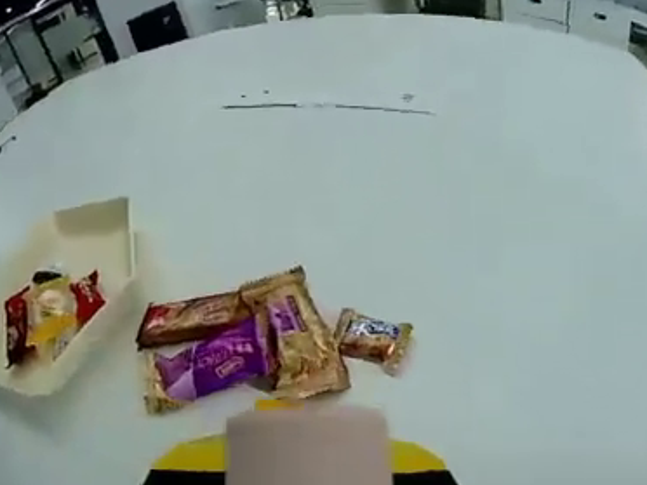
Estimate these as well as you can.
- 1 cm: is the purple wrapper at pixel column 221, row 362 wider than that?
= yes
